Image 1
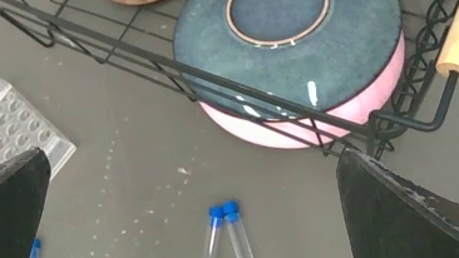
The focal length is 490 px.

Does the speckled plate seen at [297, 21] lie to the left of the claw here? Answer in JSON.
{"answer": false}
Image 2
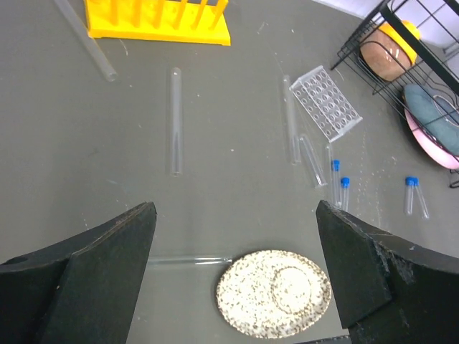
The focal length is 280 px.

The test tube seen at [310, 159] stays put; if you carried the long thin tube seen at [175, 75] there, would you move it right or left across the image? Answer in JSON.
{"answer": "right"}
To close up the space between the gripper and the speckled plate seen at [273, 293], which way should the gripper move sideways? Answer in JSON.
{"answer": "right"}
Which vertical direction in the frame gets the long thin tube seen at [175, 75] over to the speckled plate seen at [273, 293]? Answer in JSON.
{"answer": "down"}
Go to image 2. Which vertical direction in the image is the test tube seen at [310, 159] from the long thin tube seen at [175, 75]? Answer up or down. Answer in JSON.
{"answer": "down"}
